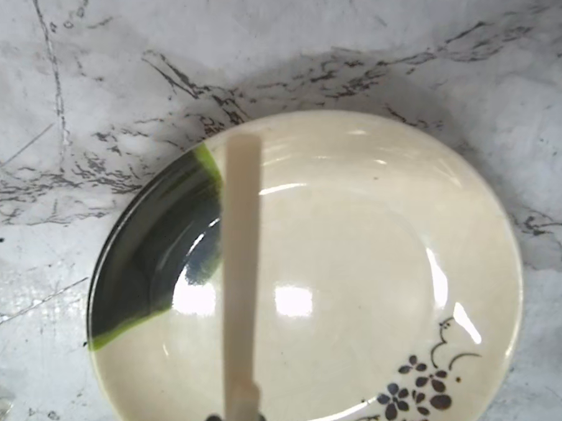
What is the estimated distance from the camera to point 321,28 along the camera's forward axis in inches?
5.28

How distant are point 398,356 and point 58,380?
5.55 inches

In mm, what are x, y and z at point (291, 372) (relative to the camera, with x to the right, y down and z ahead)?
(3, 62, 173)

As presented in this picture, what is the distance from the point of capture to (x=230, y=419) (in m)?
0.087

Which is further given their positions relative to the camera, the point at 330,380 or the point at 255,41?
the point at 330,380

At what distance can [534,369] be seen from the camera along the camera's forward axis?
0.192m

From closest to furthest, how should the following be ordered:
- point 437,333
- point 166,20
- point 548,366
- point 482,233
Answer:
1. point 166,20
2. point 482,233
3. point 437,333
4. point 548,366

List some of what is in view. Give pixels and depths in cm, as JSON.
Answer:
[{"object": "cream plate", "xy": [364, 230], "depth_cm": 15.4}]

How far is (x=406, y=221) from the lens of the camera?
15.4cm

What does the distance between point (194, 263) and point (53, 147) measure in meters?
0.062

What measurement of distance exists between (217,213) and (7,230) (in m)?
0.078

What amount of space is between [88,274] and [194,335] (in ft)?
0.152

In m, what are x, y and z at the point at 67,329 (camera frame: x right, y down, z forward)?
(-0.086, 0.044, 0.159)

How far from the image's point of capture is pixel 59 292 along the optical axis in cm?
15.3

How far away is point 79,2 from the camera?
12.2 centimetres

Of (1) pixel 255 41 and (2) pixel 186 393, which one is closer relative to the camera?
(1) pixel 255 41

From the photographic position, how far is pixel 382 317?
16.8 cm

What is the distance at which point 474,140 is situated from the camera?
0.504 feet
